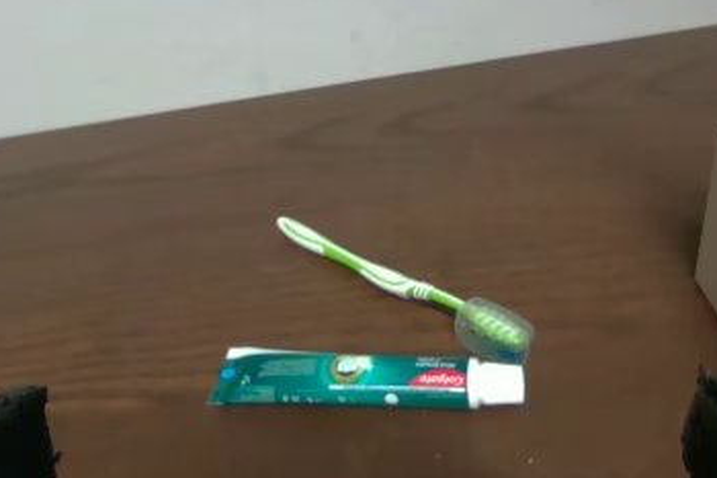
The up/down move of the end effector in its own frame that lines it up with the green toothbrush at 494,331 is 12.5cm down.
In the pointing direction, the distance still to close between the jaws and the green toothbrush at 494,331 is 17.4cm.
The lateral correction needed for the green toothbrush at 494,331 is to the right.
